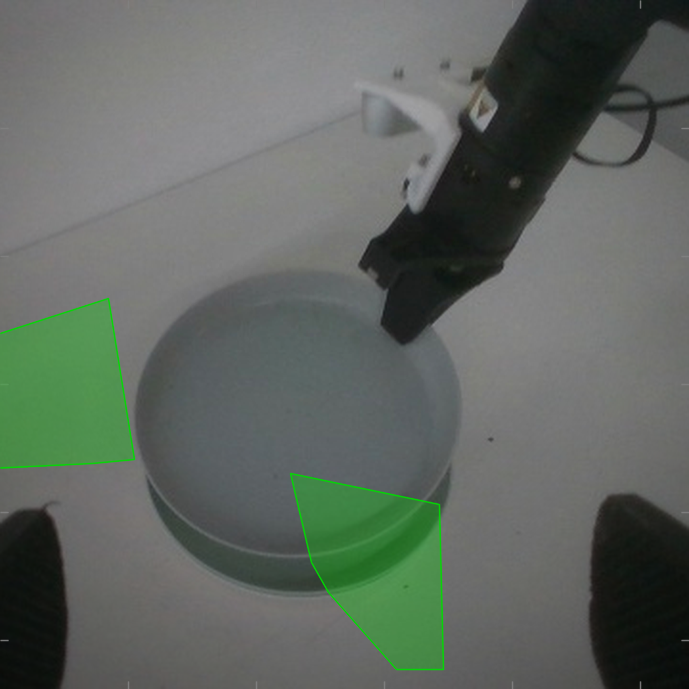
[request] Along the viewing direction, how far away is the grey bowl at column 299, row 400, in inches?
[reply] approximately 20.4 in
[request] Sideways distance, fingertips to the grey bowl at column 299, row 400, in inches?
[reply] 0.1 in left
